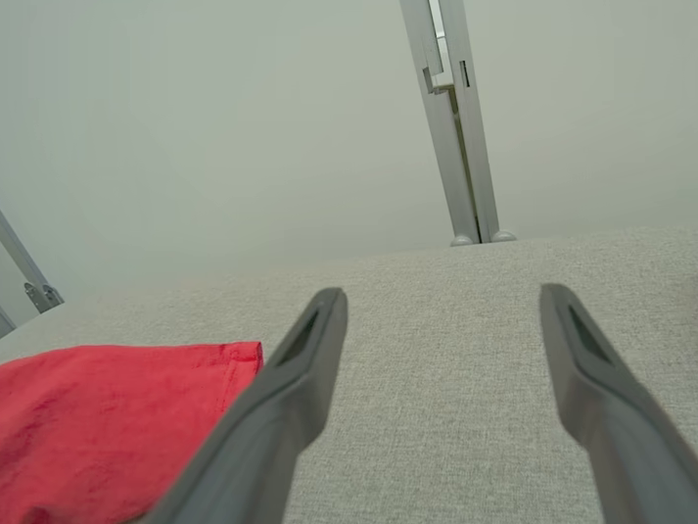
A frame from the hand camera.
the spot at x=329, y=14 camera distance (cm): 68.6
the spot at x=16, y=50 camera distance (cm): 91.4
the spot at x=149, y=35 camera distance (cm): 80.7
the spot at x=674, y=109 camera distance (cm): 57.4
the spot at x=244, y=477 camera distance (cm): 7.0
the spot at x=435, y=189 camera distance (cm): 75.7
